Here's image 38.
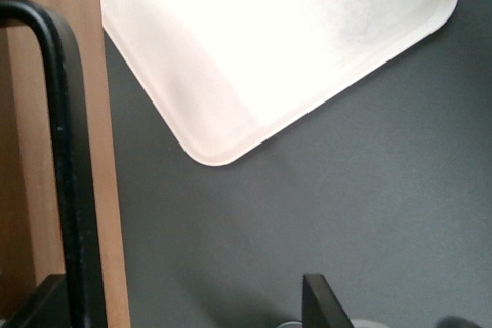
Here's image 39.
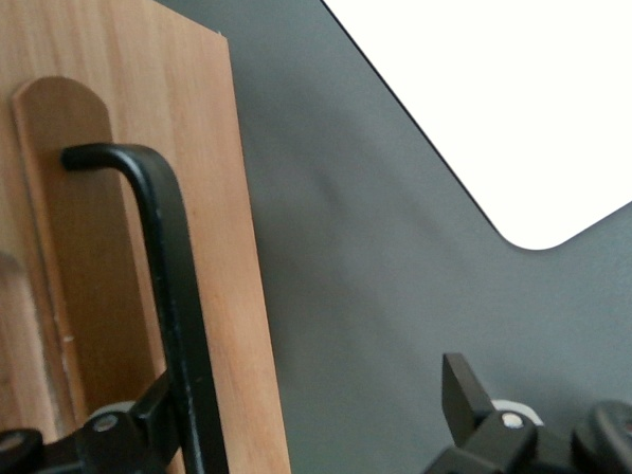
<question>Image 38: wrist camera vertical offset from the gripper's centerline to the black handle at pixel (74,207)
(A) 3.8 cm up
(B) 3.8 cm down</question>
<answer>A</answer>
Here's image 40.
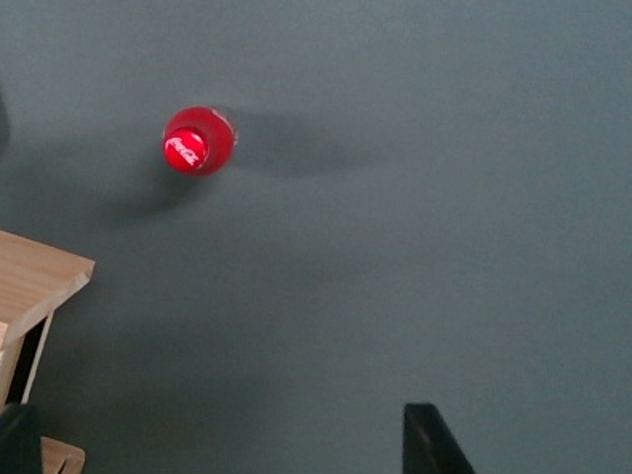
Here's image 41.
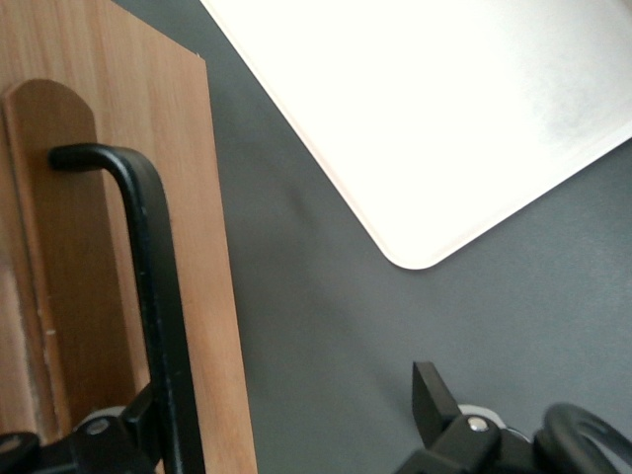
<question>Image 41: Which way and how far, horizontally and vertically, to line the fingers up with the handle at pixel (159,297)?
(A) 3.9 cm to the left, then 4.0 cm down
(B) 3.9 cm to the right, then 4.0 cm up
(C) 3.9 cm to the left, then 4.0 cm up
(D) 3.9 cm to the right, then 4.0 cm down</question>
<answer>C</answer>
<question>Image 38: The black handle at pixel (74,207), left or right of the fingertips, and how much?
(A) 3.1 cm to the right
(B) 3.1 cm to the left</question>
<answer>B</answer>
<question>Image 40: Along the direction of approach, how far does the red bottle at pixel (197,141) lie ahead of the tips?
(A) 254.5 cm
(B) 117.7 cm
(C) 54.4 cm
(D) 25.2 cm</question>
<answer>D</answer>
